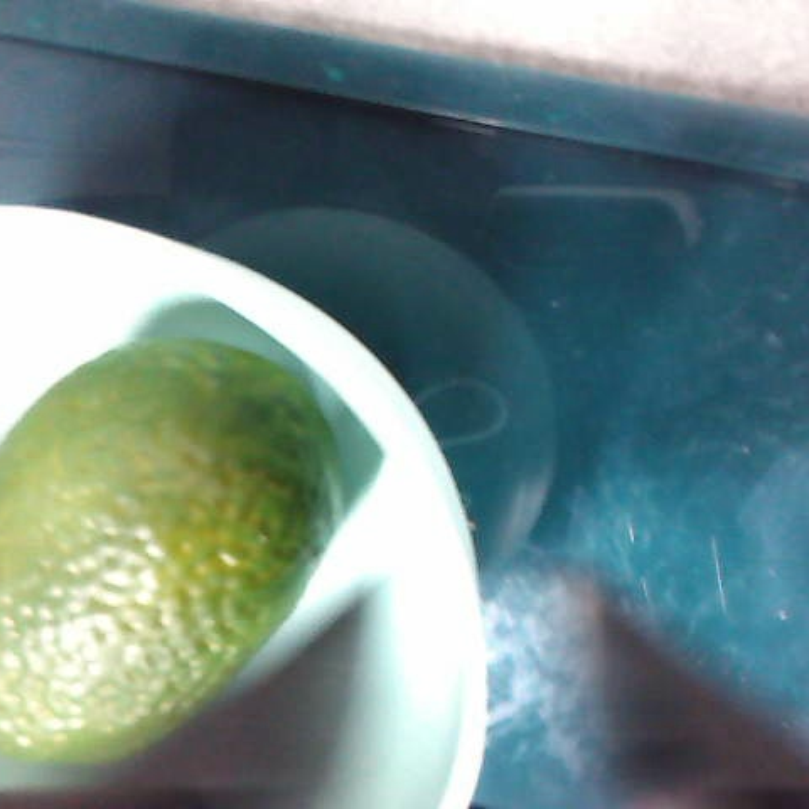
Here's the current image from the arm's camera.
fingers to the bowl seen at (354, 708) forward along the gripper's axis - 1 cm.
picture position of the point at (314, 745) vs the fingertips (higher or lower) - Lower.
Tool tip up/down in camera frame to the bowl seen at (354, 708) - Down.
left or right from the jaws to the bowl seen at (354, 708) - Left.
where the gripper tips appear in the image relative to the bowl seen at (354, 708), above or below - Above.
